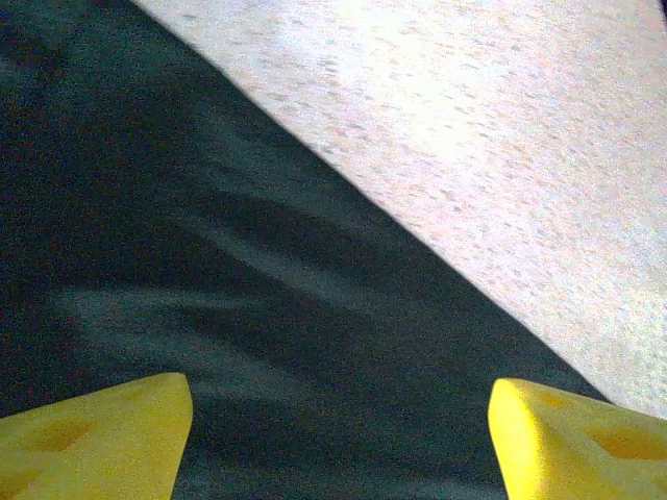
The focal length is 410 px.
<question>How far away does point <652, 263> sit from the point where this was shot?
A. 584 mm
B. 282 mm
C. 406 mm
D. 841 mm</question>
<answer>C.</answer>
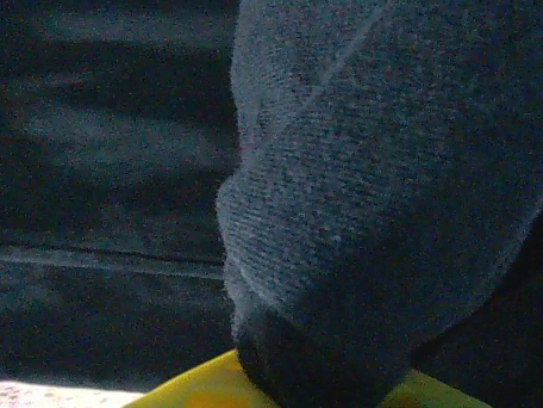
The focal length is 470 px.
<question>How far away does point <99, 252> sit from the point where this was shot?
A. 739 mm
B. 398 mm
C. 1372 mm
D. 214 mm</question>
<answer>D.</answer>
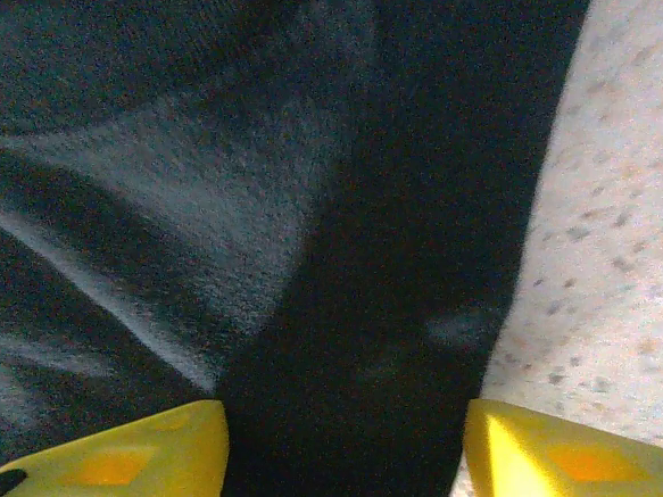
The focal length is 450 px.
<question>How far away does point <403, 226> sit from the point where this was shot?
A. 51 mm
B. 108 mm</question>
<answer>B.</answer>
